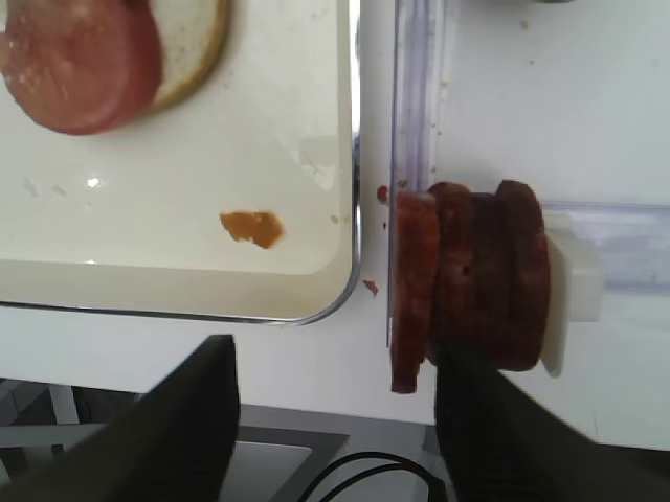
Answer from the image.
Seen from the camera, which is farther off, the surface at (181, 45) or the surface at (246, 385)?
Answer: Depth comparison of the surface at (181, 45) and the surface at (246, 385): the farther is the surface at (246, 385).
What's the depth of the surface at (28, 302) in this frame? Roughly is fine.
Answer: From the lens, the surface at (28, 302) is about 22cm away.
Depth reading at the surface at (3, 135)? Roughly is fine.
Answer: By my estimate, the surface at (3, 135) is 22cm from the camera.
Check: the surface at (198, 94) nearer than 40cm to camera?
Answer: Yes.
